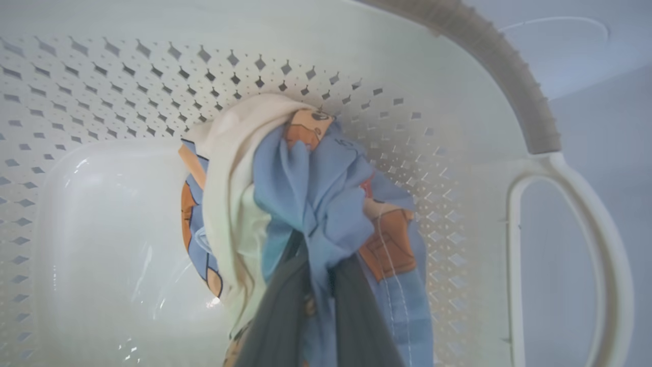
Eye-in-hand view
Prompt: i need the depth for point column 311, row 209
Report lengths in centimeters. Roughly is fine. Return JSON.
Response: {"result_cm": 9}

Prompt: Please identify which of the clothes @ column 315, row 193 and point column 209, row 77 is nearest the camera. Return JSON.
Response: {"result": "clothes @ column 315, row 193"}

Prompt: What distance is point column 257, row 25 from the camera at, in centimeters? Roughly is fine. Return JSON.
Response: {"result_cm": 9}

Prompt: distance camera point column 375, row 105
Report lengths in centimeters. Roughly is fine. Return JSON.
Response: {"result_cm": 13}

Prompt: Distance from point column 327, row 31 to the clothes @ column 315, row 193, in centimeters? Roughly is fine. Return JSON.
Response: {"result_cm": 6}

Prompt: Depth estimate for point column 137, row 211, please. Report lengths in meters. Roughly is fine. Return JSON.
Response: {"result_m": 0.18}

